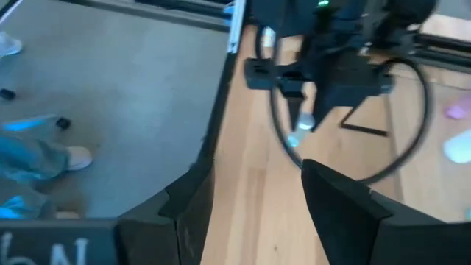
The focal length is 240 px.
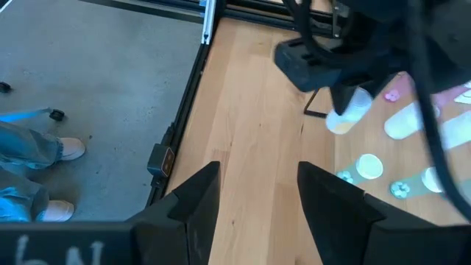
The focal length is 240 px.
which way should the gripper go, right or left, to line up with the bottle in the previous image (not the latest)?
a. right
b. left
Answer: a
